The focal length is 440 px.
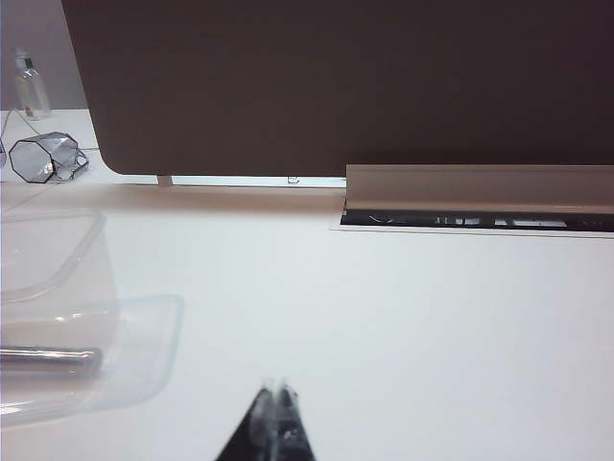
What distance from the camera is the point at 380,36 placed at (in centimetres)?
56.7

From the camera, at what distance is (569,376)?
32.6 cm

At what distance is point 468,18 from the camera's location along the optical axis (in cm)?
54.1

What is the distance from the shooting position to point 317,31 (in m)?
0.577

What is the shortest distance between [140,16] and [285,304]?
463 millimetres

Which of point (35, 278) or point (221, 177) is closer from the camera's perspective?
point (35, 278)

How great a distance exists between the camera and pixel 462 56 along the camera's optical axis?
563 mm

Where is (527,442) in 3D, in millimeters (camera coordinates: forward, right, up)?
(278, 136, -135)

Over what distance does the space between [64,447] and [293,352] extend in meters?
0.170

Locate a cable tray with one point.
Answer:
[480, 187]

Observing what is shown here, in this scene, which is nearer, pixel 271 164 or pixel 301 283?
pixel 301 283

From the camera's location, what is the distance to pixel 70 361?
362 mm

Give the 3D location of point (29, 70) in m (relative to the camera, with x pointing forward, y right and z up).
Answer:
(1.264, -0.819, 0.458)

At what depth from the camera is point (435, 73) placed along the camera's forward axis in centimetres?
57.8

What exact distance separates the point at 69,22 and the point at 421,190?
563mm

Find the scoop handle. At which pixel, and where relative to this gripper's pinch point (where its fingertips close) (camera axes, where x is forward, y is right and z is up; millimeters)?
[48, 358], offset (271, -212, -71)

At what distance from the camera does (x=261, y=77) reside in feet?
2.032

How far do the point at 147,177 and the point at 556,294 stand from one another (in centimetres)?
67.2

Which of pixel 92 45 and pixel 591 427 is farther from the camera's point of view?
pixel 92 45
